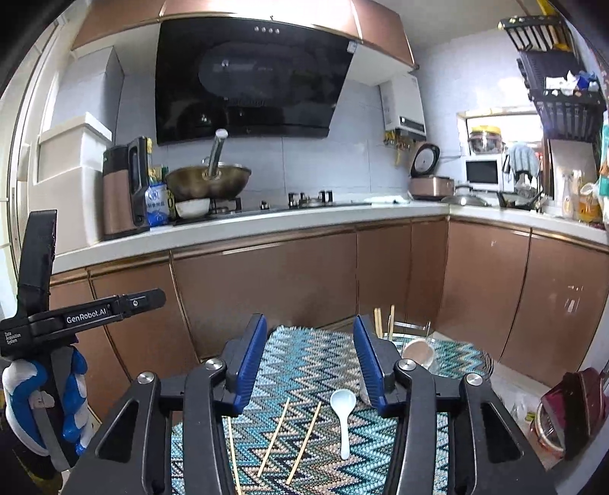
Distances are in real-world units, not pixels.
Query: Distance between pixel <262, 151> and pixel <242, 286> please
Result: around 79.8 centimetres
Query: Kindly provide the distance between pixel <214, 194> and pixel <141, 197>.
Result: around 27.2 centimetres
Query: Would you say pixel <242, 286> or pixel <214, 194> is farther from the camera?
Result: pixel <214, 194>
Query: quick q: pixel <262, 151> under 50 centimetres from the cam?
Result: no
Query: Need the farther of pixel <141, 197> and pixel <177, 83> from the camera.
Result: pixel <177, 83>
